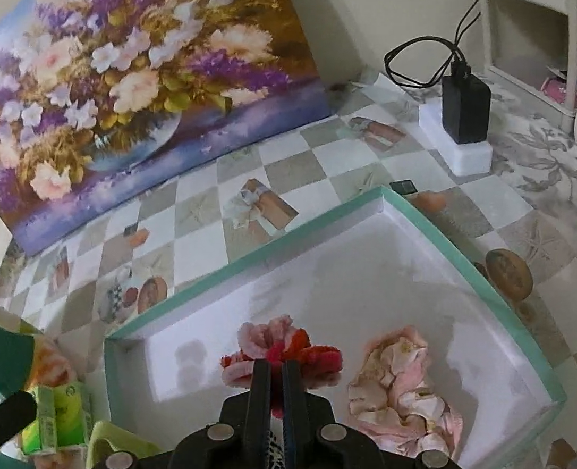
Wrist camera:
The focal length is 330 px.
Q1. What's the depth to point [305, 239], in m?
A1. about 0.28m

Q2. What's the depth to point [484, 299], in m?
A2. about 0.20m

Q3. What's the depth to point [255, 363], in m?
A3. about 0.11m

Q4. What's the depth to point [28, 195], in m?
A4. about 0.42m

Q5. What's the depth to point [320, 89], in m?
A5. about 0.42m

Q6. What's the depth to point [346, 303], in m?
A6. about 0.24m

